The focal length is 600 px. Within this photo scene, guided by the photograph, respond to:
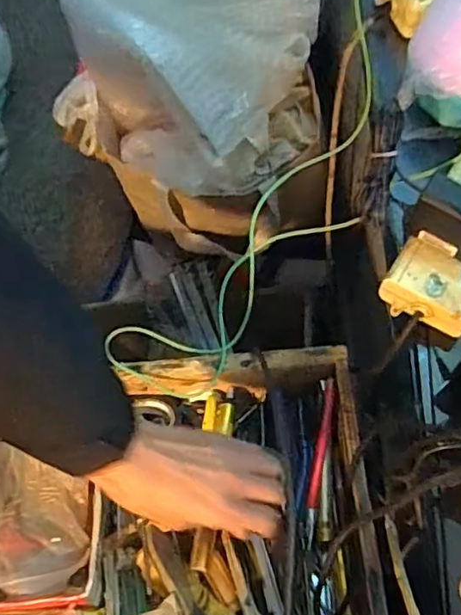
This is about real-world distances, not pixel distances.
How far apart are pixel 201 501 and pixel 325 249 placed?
0.60 meters

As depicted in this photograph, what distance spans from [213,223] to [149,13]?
0.26 metres

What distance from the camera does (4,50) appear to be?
61.94 inches

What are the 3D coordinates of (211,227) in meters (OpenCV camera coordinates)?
(-0.021, -0.100, 0.877)

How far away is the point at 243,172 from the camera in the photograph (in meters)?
0.76

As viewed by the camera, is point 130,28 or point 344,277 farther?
point 344,277

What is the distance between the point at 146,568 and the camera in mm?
545

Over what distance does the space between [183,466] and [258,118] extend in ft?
1.46

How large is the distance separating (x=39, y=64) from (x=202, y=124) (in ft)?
3.41

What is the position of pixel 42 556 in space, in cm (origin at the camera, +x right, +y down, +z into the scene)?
(-16.5, 22.3, 52.4)

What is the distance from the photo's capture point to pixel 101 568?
53.0 centimetres

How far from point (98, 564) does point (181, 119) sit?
1.728ft

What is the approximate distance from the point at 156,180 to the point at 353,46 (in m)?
0.28

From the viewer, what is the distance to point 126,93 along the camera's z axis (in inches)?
32.57

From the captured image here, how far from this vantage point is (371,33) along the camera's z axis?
0.61 m

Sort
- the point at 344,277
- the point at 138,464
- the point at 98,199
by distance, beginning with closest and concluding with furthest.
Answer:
the point at 138,464, the point at 344,277, the point at 98,199

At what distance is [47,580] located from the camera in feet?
1.65

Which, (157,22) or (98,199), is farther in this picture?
(98,199)

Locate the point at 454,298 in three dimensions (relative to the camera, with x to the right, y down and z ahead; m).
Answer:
(0.165, -0.004, 0.436)

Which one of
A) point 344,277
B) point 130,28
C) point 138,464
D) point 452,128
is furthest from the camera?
point 344,277

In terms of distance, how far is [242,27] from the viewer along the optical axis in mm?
683

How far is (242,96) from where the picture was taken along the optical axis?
0.71m
